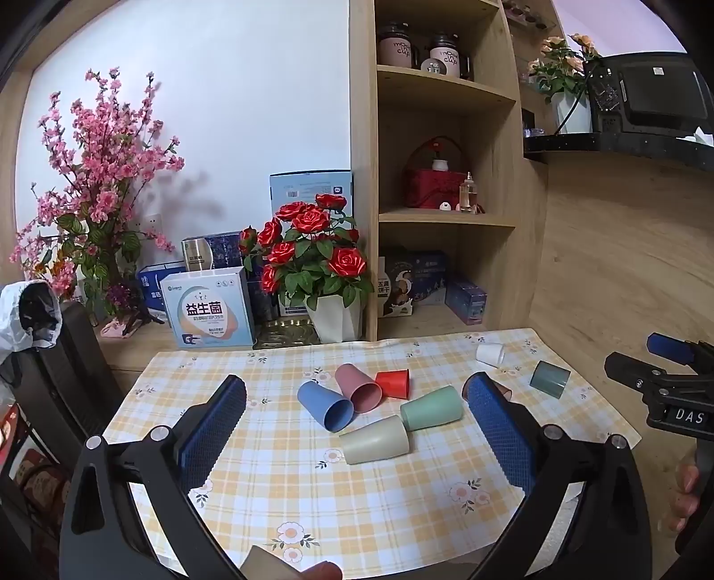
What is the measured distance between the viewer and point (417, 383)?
0.609m

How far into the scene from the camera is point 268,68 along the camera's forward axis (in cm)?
72.1

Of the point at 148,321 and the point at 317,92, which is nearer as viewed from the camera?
the point at 317,92

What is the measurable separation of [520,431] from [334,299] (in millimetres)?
621

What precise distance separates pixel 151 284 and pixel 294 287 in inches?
28.82

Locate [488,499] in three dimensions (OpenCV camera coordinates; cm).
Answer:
(21.3, 32.5, 31.0)

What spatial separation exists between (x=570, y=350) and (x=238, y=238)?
3.471 ft

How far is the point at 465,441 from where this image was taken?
435mm

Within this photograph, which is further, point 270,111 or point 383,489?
point 270,111

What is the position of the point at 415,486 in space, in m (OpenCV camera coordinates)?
(0.097, 0.305, 0.358)

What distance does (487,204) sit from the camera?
79.7cm

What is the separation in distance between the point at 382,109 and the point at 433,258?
58.6cm

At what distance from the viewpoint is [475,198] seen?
71.0cm

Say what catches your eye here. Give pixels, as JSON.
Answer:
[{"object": "dark chair", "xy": [58, 383]}]

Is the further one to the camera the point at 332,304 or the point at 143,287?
the point at 143,287

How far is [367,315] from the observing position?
74.6 centimetres

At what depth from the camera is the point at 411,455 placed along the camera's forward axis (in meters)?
0.418

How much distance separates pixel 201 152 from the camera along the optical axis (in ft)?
2.657
